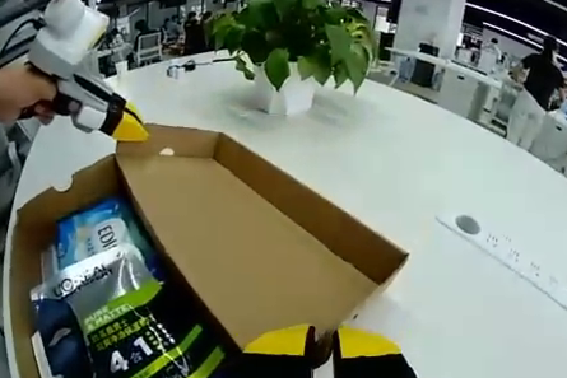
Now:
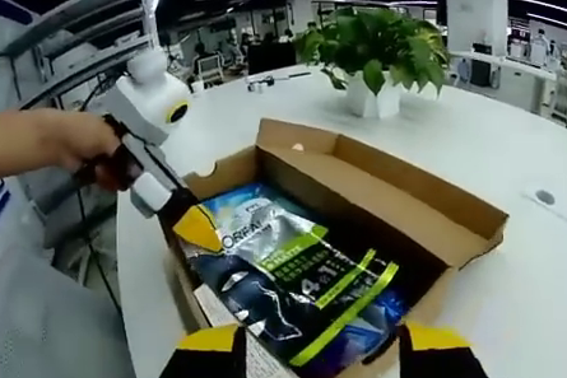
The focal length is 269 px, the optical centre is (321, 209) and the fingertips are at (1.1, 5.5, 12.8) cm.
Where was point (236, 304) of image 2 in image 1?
[56, 365]
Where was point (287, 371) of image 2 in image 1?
out of view
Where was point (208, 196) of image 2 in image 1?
[67, 214]
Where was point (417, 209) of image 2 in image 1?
[294, 239]
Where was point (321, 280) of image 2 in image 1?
[132, 358]
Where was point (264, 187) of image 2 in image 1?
[122, 205]
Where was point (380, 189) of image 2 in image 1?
[252, 208]
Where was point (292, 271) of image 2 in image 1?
[107, 338]
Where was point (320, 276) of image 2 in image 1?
[132, 352]
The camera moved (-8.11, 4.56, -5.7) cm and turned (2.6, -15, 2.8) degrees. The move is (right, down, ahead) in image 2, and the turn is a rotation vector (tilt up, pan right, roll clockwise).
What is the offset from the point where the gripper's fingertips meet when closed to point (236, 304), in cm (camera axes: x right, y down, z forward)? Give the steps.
In image 1: (56, 365)
Lens distortion: too large to triangulate
Depth by eye ≈ 18.0 cm
Right of the camera ≈ -6.2 cm
Down from the camera ≈ 6.9 cm
Offset = (right, down, depth) - fingertips = (-6.2, 6.9, 18.0) - (1.1, 5.5, 12.8) = (-7.3, 1.4, 5.2) cm
Between the fingers? no
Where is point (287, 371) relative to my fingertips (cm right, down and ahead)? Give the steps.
In image 1: out of view, so can't triangulate
Depth by eye ≈ 14.2 cm
Right of the camera ≈ -2.1 cm
Down from the camera ≈ 9.9 cm
Offset = (right, down, depth) - fingertips = (-2.1, 9.9, 14.2) - (1.1, 5.5, 12.8) = (-3.2, 4.4, 1.4) cm
Between the fingers? no
